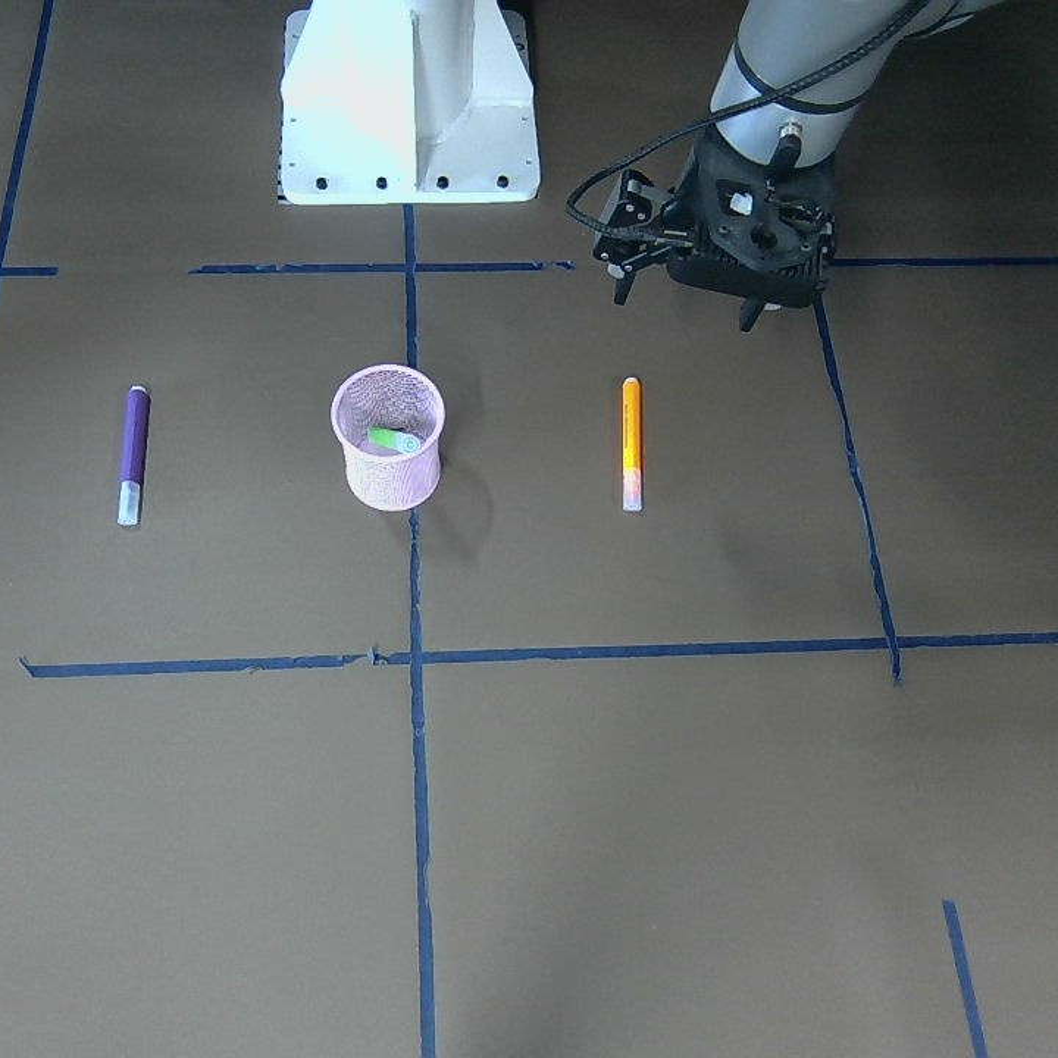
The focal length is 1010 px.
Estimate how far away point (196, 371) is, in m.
0.937
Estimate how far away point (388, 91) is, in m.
0.987
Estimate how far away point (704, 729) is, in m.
0.820
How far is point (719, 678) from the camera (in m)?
0.841
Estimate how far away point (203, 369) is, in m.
0.937
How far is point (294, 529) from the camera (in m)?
0.877
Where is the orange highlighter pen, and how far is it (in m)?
(632, 390), 0.941 m
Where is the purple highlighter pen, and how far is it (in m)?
(135, 425), 0.901 m
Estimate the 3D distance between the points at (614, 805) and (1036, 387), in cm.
58.2
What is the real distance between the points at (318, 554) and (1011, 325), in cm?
71.6
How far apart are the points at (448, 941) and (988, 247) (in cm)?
85.5
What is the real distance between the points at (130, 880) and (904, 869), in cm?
58.7
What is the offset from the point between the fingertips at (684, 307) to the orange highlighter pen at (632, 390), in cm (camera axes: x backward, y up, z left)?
-21.9, -2.7, 0.5
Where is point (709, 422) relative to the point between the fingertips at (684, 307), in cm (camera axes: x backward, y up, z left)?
-21.5, -5.7, -6.5
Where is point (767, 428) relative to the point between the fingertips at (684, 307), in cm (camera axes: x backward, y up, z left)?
-21.8, -6.2, -12.0
